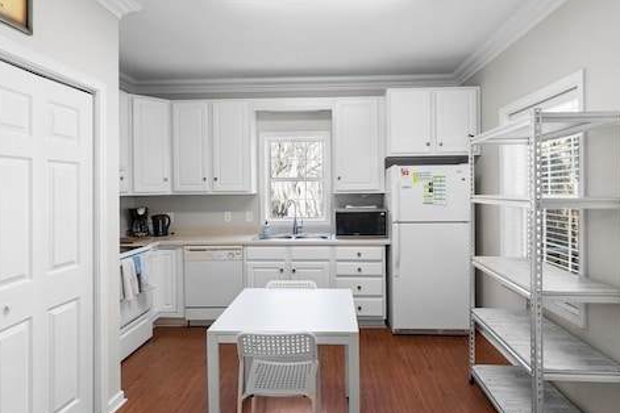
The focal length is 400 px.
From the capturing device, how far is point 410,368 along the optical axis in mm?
3167

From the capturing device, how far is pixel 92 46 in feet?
7.97

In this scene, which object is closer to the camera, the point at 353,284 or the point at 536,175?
the point at 536,175

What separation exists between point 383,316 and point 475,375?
1.36 meters

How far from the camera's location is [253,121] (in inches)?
179

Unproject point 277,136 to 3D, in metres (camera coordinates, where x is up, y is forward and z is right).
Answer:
(0.84, 4.76, -0.39)

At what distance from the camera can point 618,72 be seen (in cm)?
202

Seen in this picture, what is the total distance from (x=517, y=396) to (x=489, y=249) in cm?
152

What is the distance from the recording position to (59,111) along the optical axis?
2.18 metres

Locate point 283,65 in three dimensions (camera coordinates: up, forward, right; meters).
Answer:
(1.44, 4.07, -0.27)

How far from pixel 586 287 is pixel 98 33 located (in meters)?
3.15

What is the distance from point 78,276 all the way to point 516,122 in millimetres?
2601

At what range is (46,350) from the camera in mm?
2094

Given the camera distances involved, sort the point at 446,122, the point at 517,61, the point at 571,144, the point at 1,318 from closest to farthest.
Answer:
the point at 1,318
the point at 571,144
the point at 517,61
the point at 446,122

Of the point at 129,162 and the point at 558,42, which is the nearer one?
the point at 558,42

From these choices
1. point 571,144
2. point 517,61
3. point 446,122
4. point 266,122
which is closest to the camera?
point 571,144

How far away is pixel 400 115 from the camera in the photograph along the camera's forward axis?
4072 mm

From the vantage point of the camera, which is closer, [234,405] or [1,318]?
[1,318]

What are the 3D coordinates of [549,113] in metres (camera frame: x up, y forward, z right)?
(0.46, 1.97, 1.20)

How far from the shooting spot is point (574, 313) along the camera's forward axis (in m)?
2.40

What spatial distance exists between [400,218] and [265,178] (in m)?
1.76

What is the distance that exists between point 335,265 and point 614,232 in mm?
2455

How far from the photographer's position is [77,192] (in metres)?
2.31
